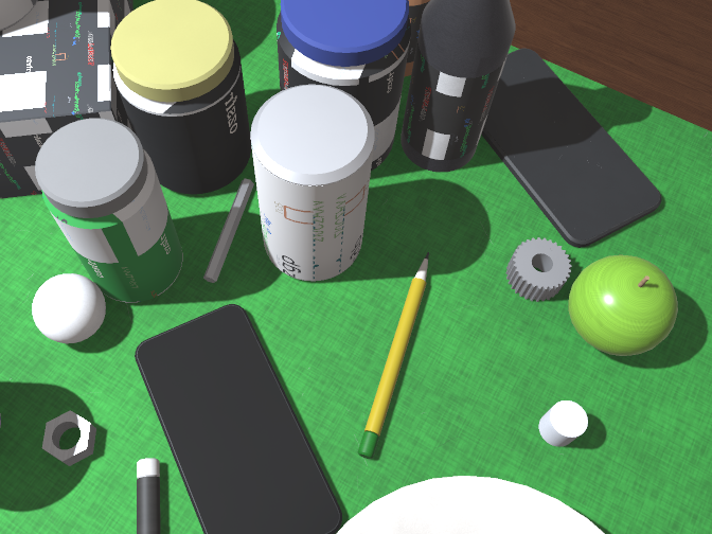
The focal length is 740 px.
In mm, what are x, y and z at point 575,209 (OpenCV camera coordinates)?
(148, -39, 507)

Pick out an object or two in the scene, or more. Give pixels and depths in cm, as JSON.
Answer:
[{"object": "can", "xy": [313, 178], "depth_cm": 37.5}, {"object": "cap", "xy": [563, 423], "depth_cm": 42.4}, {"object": "phone", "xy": [564, 154], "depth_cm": 52.7}, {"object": "gear", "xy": [541, 260], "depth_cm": 48.5}]

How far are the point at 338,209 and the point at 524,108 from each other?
0.690ft

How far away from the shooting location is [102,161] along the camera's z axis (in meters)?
0.372

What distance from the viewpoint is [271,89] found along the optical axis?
552 millimetres

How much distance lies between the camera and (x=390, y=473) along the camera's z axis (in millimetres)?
429

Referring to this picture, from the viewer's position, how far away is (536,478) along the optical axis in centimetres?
43.3

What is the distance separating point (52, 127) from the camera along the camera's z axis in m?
0.441

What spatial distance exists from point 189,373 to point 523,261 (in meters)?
0.221

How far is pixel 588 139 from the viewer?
21.03 inches

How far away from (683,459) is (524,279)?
138 millimetres

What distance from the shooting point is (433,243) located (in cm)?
49.9

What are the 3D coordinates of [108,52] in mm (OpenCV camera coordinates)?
(-156, -135, 456)

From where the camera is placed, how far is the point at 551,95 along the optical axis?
0.550 meters

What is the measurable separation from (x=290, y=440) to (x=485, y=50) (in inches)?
9.82
